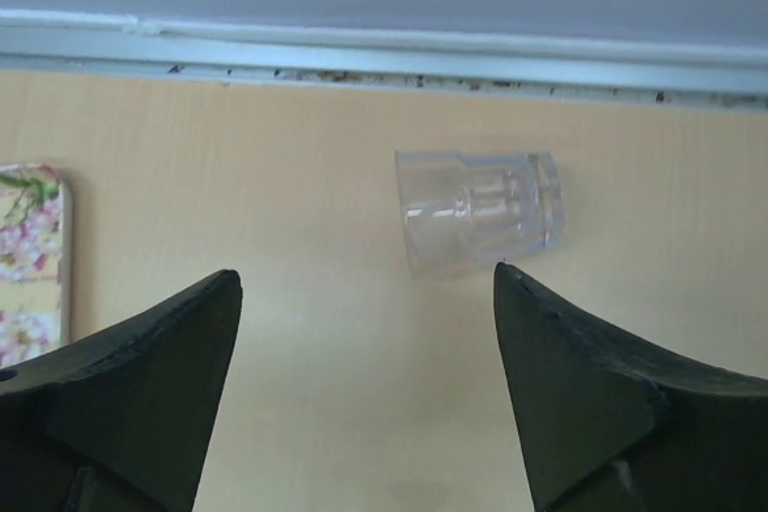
viewer distance to the floral tray at x=15, y=207 (inches): 13
end effector to the small tumbler at x=476, y=211 axial (inches): 4
end effector lateral offset to the floral tray at x=15, y=207 (inches): 9 left
side shift to align with the small tumbler at x=476, y=211 (inches): 2 right
